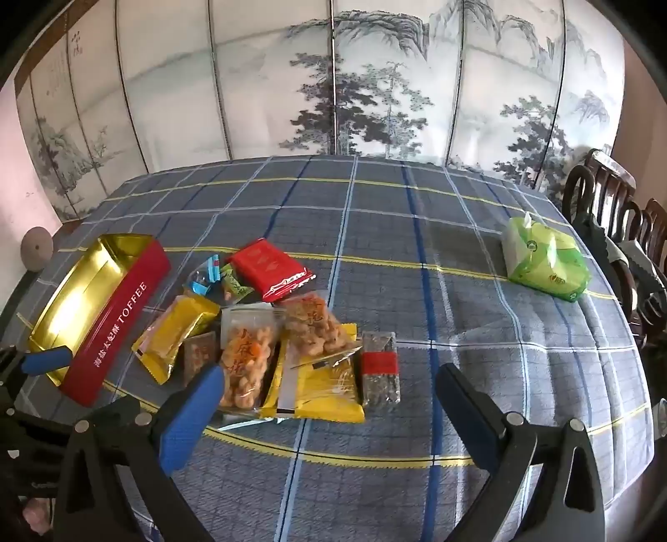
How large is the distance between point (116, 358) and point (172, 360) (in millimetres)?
100

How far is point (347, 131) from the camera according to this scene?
0.872 m

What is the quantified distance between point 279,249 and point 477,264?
262 mm

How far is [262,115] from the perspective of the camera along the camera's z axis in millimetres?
854

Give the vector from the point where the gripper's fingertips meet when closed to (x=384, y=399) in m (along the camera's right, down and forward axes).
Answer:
(0.038, 0.041, 0.035)

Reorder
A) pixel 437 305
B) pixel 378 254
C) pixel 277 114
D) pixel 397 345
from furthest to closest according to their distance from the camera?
pixel 277 114, pixel 378 254, pixel 437 305, pixel 397 345

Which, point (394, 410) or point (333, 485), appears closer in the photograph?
point (333, 485)

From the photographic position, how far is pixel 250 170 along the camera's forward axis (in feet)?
1.677

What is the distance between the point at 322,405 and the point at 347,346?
0.049m

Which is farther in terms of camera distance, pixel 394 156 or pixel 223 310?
pixel 394 156

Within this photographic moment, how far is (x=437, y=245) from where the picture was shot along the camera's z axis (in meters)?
0.322

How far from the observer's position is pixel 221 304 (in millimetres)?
264

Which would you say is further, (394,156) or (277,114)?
(394,156)

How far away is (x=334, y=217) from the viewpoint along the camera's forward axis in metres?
0.367

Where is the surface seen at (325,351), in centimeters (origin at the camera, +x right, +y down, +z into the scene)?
(-0.2, 4.8, 19.2)

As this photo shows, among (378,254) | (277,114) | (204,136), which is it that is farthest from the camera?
(204,136)

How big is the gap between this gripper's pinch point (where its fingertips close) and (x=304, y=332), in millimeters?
73

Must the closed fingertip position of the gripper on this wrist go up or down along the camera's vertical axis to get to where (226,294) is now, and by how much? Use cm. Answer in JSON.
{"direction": "up", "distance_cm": 3.1}

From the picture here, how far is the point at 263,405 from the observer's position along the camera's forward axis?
166 mm

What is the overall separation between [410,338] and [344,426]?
102 millimetres

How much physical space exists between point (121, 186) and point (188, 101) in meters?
0.526

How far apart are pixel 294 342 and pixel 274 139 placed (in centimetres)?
101.8

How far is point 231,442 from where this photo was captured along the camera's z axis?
16.9 centimetres

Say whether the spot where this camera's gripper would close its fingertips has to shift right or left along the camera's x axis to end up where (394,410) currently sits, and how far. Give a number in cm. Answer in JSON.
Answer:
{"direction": "right", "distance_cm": 5.3}

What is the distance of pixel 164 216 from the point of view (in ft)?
1.332

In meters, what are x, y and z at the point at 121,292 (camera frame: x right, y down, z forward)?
(-0.236, 0.004, 0.222)

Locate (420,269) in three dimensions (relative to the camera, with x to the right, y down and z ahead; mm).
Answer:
(110, -23, 292)
